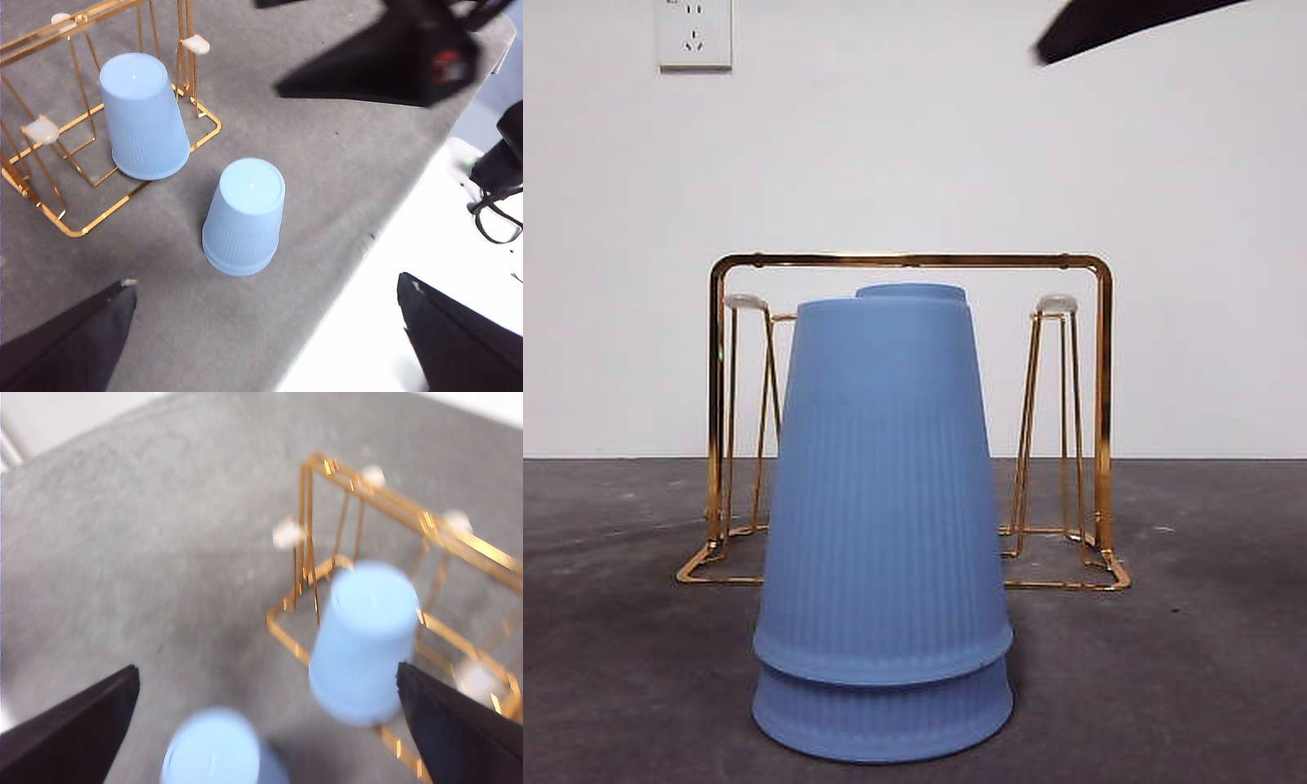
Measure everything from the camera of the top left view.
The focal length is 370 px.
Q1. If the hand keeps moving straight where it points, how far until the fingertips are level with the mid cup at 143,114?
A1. 228 millimetres

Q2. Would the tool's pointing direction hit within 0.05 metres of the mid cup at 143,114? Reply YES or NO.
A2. NO

